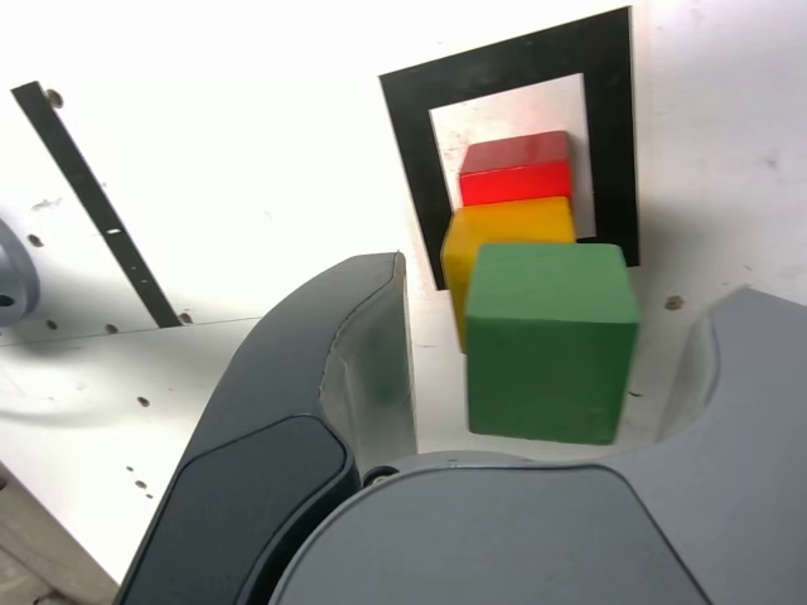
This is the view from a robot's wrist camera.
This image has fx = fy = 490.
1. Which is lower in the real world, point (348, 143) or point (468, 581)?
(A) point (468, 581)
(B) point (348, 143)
(B)
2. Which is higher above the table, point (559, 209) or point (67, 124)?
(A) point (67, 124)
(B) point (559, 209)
(B)
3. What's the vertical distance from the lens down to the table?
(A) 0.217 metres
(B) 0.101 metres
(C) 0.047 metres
(A)
